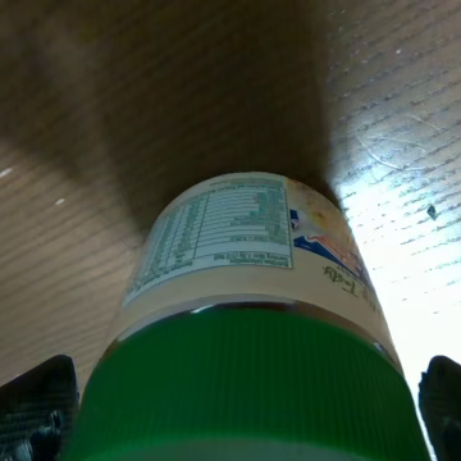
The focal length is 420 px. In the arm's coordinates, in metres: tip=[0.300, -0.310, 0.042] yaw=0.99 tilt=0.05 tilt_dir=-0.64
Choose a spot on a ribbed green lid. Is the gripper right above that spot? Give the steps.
Ribbed green lid: pixel (234, 383)
Where the gripper would land: (245, 259)
Error right in the image ≈ -0.001 m
Error up in the image ≈ 0.031 m, ignoring height (the point only appears below the landing spot because of the viewpoint)
Image right, in the arm's axes = (cos(yaw), sin(yaw)) = (cos(0.99), sin(0.99)) = (0.549, 0.836)
Image up, in the arm's axes = (-sin(yaw), cos(yaw)) = (-0.836, 0.549)
Move = error right · image right + error up · image up = -0.001 · (0.549, 0.836) + 0.031 · (-0.836, 0.549) = (-0.026, 0.016) m
New position = tip + move = (0.300, -0.310) + (-0.026, 0.016) = (0.274, -0.294) m
Length of the move = √((-0.026)² + 0.016²) = 0.031 m
Lined up (within 0.02 m)? 0.031 ≥ 0.02, so no
